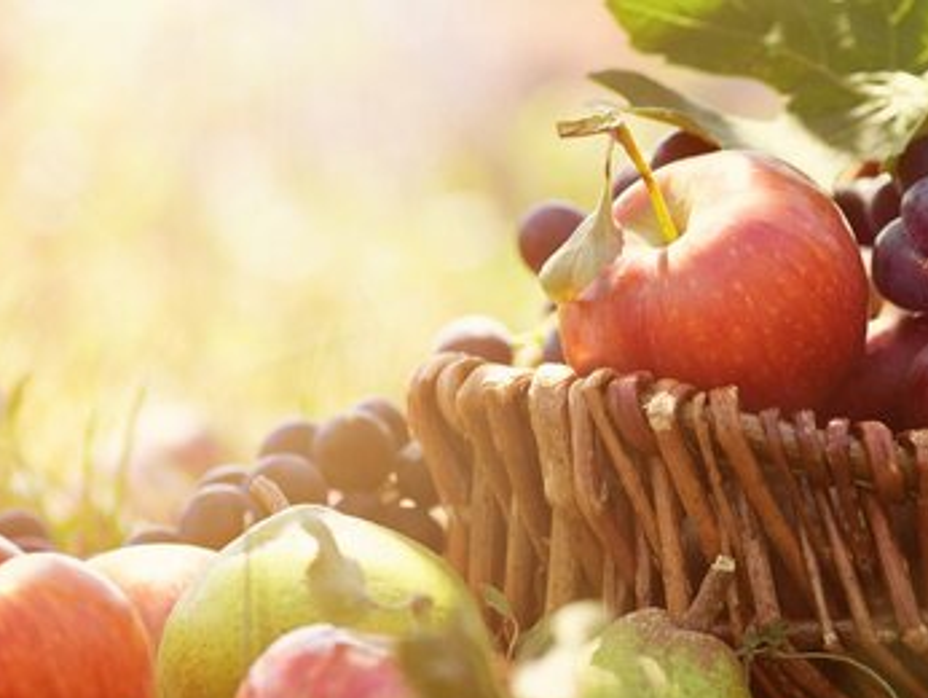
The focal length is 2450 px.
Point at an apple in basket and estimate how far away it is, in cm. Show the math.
Position in the image: (714, 280)
Edges: (561, 248), (864, 310)
Span in pixels = sqrt((864 - 561)^2 + (310 - 248)^2) = 309 px
Actual span: about 7.7 cm
Distance from the camera = focal length * actual span / span in pixels = 2450 * 7.7 / 309 = 61.1 cm
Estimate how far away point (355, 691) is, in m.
0.502
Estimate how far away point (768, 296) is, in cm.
60.4
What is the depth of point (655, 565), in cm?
59.9
